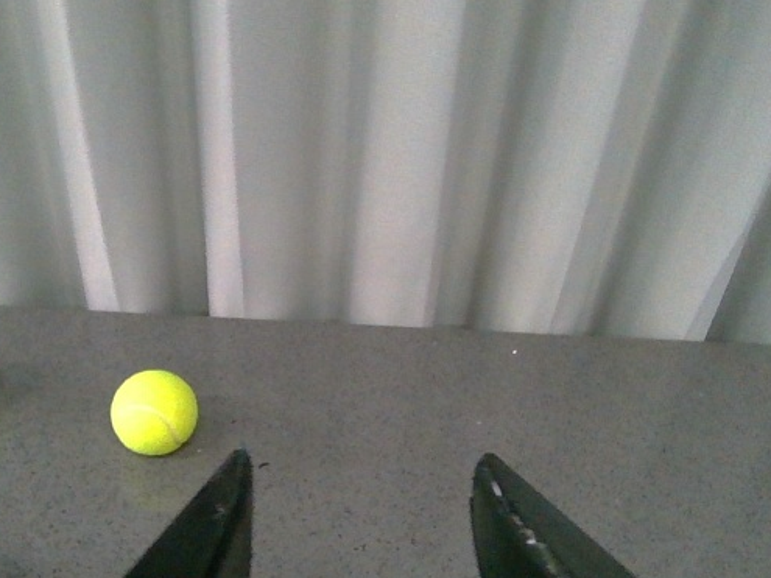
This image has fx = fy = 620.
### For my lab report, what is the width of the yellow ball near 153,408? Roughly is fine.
7 cm

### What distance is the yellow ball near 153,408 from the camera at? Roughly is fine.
47 cm

